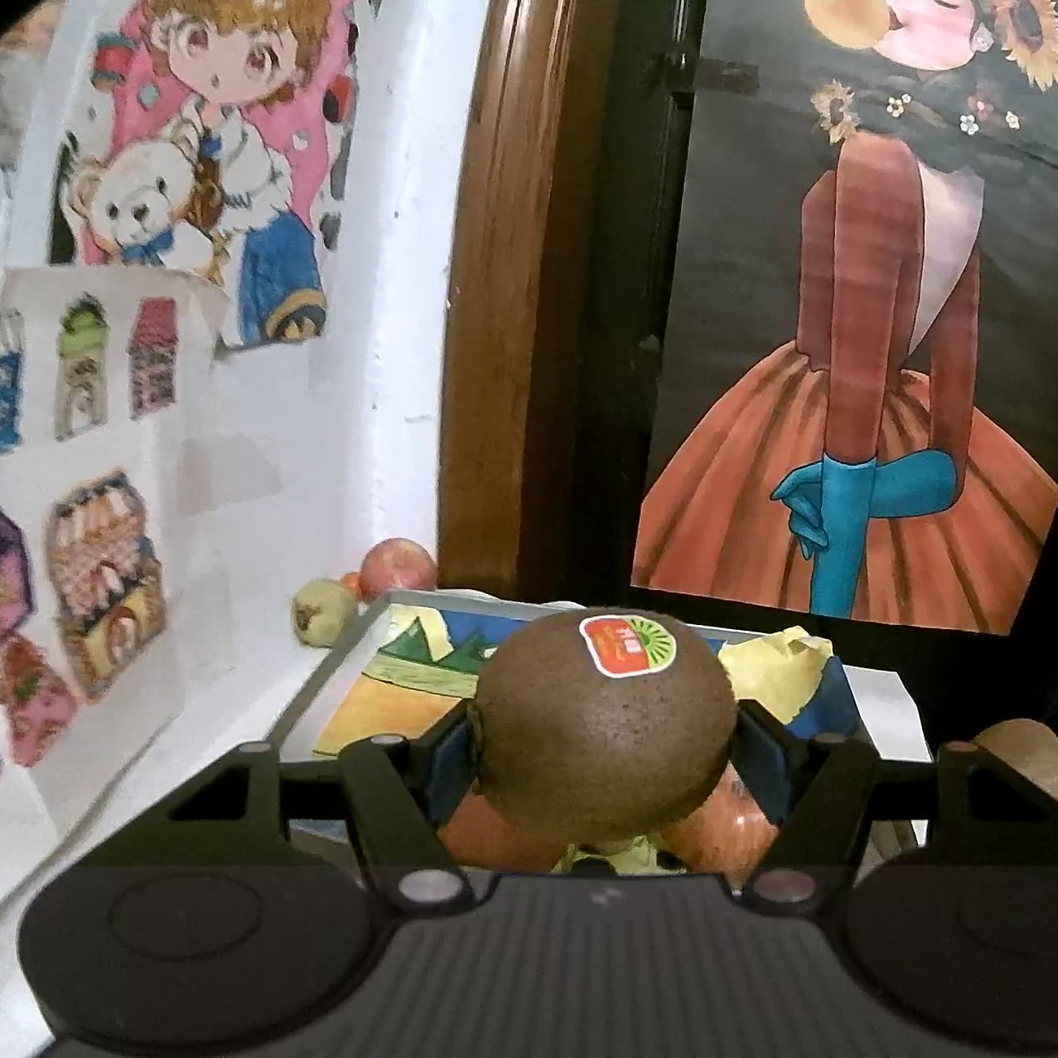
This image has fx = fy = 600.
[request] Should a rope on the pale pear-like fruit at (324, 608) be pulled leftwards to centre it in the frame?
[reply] No.
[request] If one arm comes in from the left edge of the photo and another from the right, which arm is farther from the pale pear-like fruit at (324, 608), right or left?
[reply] Right.
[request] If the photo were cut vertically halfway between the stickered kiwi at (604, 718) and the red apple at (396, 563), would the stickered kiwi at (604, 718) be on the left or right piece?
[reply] Right.
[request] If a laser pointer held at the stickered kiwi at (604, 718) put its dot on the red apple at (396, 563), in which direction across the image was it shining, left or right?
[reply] Left.
